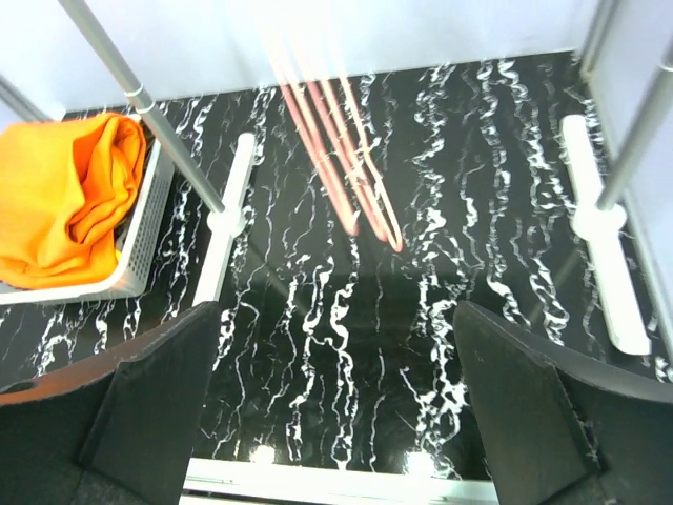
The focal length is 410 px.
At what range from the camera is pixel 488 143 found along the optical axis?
0.670 metres

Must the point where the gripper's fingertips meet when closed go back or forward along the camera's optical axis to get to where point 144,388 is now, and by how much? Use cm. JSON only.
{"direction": "back", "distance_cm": 5.7}

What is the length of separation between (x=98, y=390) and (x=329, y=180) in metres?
0.639

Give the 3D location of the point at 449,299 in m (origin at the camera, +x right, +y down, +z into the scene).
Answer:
(0.147, 0.057, 0.556)

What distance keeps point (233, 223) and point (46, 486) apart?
0.618m

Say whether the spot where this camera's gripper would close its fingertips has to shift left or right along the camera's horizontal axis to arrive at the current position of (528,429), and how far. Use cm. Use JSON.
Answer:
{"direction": "right", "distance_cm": 4.4}

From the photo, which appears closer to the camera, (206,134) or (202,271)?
(202,271)

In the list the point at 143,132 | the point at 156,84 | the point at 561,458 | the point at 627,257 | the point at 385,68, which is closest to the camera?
the point at 561,458

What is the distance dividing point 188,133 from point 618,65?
0.778m

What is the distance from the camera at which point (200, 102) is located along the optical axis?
879 millimetres

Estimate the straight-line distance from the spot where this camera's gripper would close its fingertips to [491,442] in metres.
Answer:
0.065

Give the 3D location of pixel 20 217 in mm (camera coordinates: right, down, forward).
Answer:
(-482, -60, 613)

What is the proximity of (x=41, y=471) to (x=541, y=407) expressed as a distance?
0.090 metres

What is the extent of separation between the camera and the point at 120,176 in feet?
1.979

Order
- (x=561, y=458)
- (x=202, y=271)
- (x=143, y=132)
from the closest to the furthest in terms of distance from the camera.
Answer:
(x=561, y=458) < (x=202, y=271) < (x=143, y=132)

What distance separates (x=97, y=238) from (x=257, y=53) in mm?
469

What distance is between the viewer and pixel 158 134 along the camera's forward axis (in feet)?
1.650

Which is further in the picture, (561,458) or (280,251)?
(280,251)

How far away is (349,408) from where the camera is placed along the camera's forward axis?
0.514m

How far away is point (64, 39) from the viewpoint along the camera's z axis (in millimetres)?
796

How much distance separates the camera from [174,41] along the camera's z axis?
2.566 feet

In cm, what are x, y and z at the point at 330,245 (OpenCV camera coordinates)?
(-1.5, -1.8, 63.7)

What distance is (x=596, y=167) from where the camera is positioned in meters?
0.594

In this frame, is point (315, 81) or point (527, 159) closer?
point (527, 159)

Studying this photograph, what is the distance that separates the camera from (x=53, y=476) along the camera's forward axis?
0.209ft

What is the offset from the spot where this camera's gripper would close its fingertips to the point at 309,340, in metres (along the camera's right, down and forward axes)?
(-0.041, 0.095, 0.420)

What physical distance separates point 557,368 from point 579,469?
1.9cm
